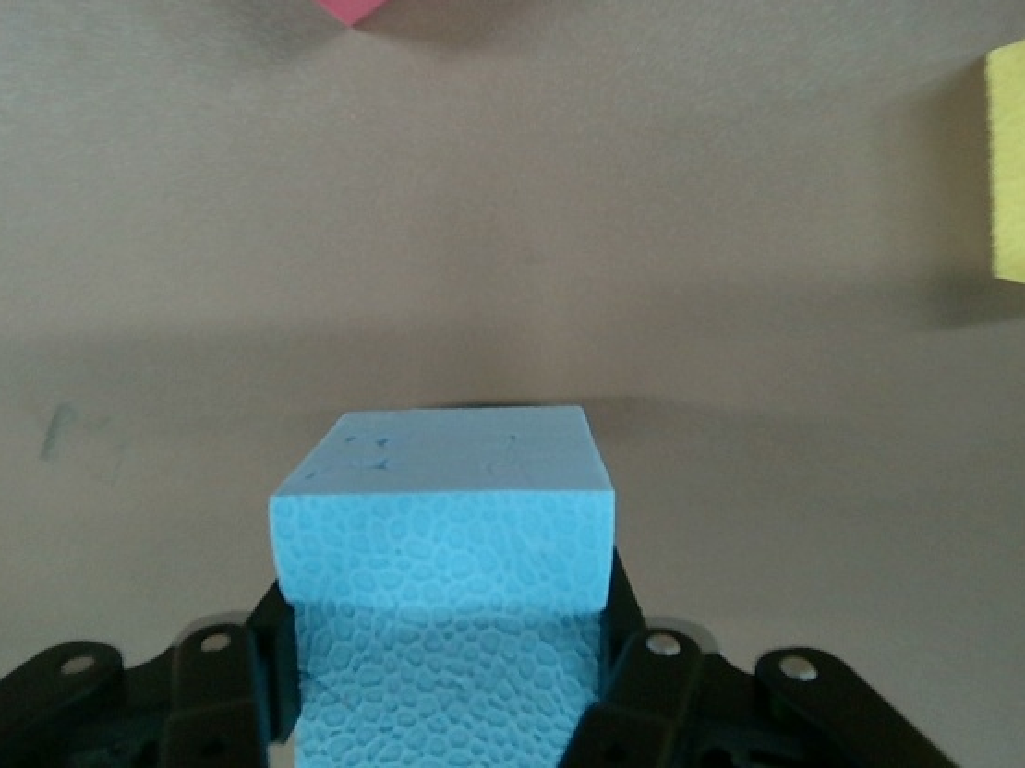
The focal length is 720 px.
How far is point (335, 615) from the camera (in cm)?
12.9
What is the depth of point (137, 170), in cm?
20.0
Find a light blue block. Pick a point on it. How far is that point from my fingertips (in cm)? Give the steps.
Where the fingertips would meet: pixel (457, 603), depth ≈ 16.4 cm
Light blue block: pixel (442, 538), depth ≈ 12.6 cm
Ahead = object depth − fingertip depth = 12.6 − 16.4 = -3.8 cm
Right of the fingertips ≈ 0.0 cm
Down from the fingertips ≈ -2.6 cm
Total distance = √(ahead² + right² + down²) = √((-3.8)² + 0.0² + (-2.6)²) = 4.6 cm
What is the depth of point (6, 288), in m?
0.209
